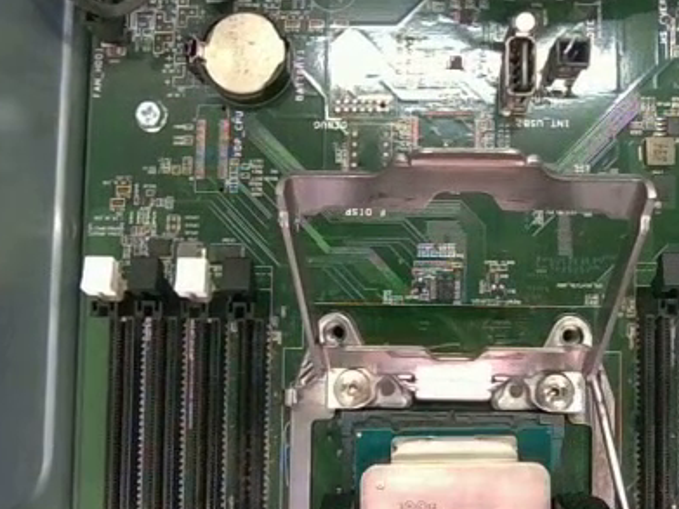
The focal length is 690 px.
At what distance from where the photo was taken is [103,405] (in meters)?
0.170

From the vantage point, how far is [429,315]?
0.163 meters

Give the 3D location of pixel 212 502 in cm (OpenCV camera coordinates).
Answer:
(-2.9, 5.8, 16.5)

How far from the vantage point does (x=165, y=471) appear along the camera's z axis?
0.547 feet

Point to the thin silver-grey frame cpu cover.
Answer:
(462, 178)

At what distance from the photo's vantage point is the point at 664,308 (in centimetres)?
15.3

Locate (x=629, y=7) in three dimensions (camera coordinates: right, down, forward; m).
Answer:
(0.071, -0.061, 0.162)

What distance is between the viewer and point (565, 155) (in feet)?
0.530

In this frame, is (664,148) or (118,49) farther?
(118,49)

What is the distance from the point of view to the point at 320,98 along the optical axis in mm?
170

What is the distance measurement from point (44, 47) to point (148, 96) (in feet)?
0.081

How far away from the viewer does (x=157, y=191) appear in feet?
0.570

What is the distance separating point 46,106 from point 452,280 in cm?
10.1

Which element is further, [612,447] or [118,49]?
[118,49]

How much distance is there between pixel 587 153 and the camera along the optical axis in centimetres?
16.1

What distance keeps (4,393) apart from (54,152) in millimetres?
56

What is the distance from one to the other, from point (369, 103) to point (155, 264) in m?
0.063
